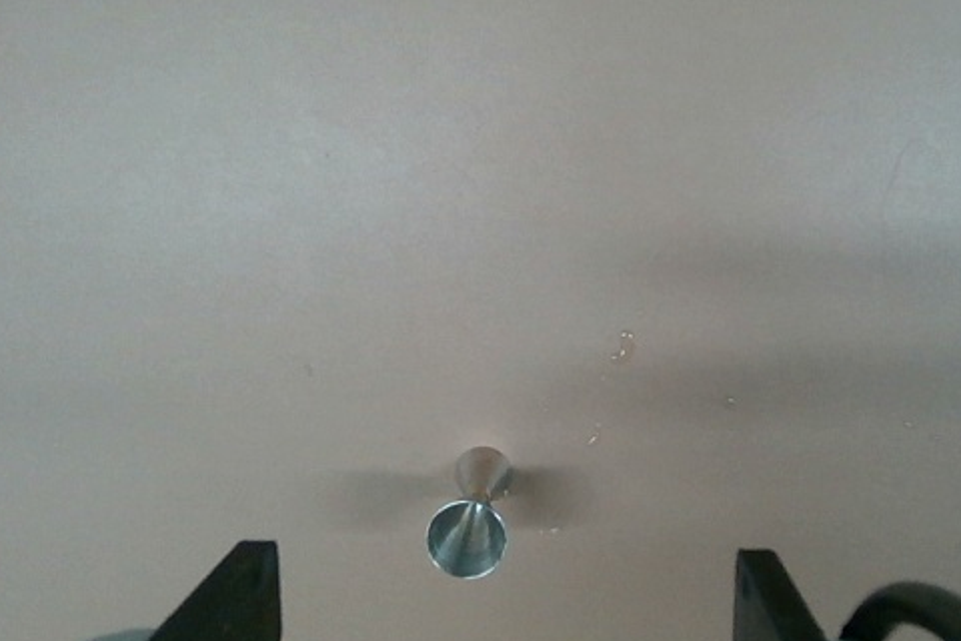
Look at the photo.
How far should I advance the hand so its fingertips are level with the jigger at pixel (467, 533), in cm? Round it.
29 cm

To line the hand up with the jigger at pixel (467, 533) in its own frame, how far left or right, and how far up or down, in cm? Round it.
left by 4 cm and down by 11 cm

